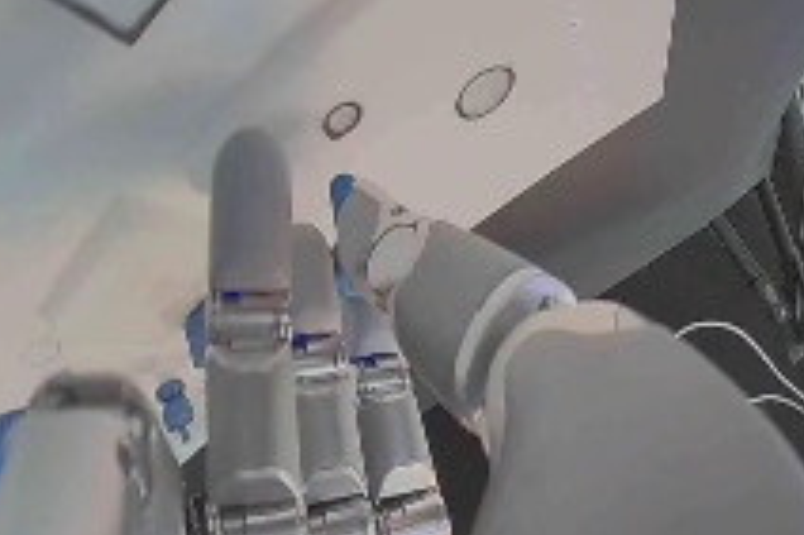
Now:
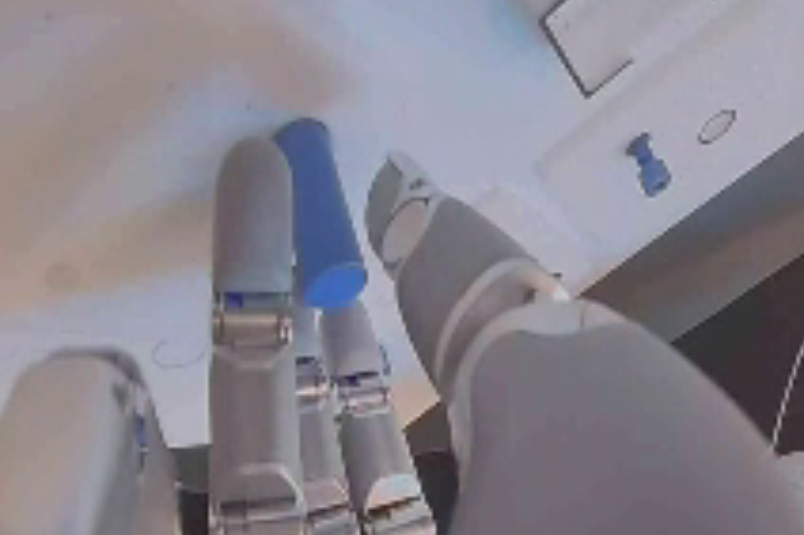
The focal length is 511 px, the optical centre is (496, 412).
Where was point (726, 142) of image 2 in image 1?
[505, 118]
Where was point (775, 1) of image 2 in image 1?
out of view
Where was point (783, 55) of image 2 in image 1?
out of view
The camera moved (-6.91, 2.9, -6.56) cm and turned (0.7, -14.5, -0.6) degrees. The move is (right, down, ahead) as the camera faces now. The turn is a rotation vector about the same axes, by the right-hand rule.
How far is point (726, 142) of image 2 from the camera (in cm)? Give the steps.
Same point in image 1: (505, 118)
Lens distortion: too large to triangulate
Depth ≈ 24.8 cm
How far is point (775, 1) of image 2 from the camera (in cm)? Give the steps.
Same point in image 1: out of view, so can't triangulate
Depth ≈ 16.3 cm
